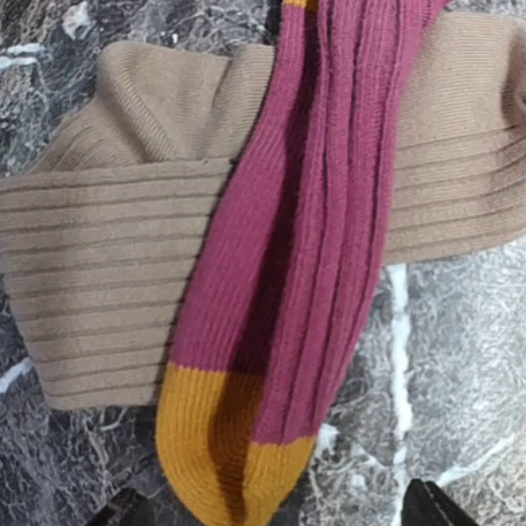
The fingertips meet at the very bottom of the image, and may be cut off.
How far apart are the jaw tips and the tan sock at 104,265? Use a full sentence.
The straight-line distance between the gripper tips and the tan sock at 104,265 is 8.0cm.
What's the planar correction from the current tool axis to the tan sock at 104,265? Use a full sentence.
In gripper coordinates, pointing the fingers straight at the tan sock at 104,265 calls for a shift of 5.0cm to the left and 3.6cm up.
